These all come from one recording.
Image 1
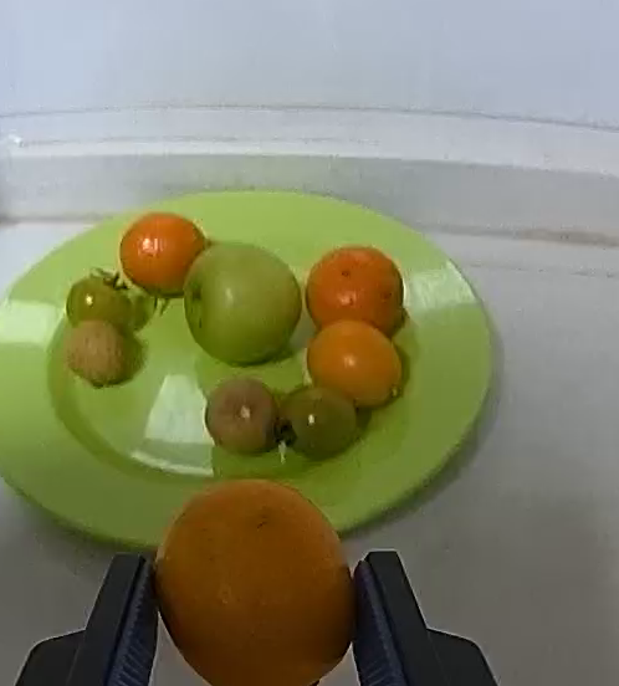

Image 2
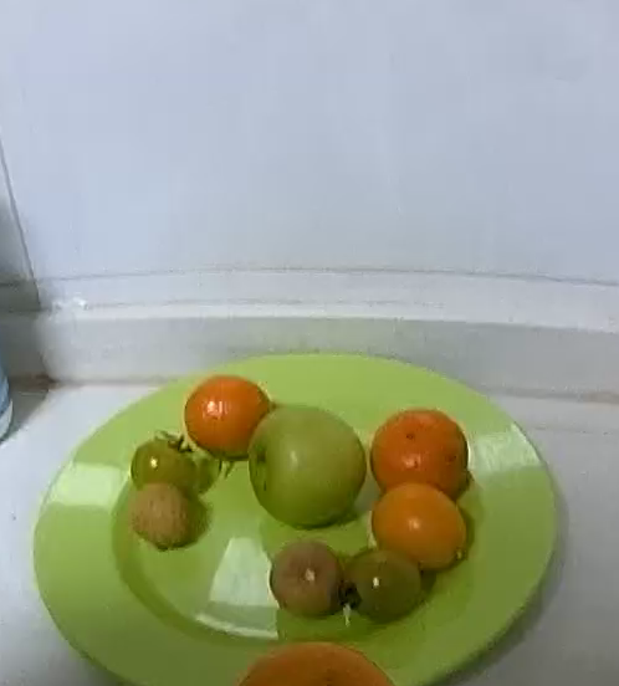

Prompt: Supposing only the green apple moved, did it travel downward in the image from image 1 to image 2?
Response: yes

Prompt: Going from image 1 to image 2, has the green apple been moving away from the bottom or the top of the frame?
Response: the top

